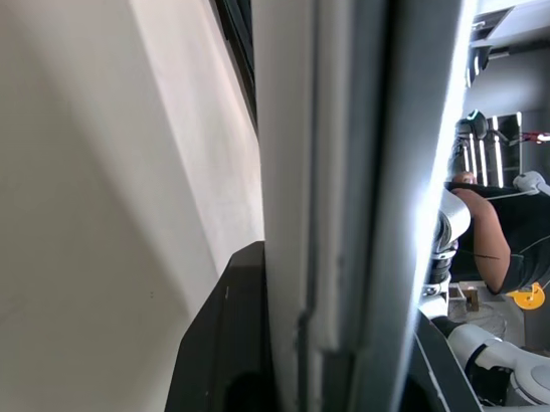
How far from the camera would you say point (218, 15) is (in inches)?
13.15

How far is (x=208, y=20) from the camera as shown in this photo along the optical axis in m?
0.306

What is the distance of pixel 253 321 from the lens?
64mm

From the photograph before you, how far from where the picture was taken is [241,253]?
7.7cm

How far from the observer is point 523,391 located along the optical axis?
372 millimetres

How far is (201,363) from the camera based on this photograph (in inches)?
2.40

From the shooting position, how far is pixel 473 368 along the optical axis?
41.5 cm

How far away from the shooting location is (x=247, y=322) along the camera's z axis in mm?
64

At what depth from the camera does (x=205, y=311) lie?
6.6 cm
